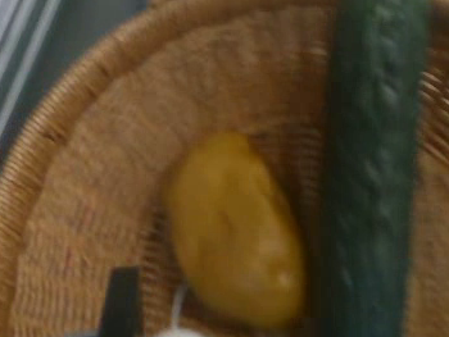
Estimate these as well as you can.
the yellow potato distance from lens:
13.2in
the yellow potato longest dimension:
3.6in
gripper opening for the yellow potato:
2.2in
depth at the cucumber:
11.9in
